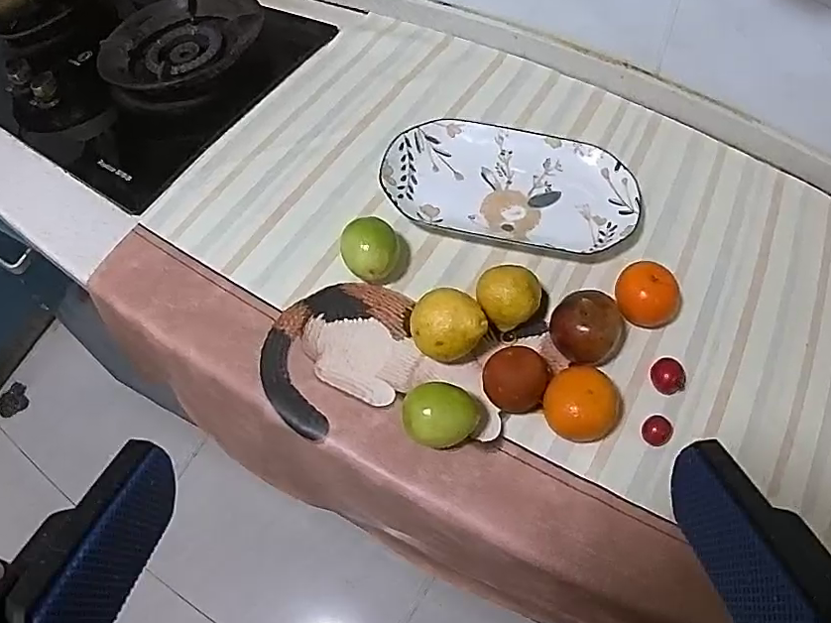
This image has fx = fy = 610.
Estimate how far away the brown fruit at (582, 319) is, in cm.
53.5
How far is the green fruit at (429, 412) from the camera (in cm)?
47.7
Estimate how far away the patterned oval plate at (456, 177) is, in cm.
64.0
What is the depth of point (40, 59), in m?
0.824
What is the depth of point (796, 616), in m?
0.065
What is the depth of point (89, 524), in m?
0.082
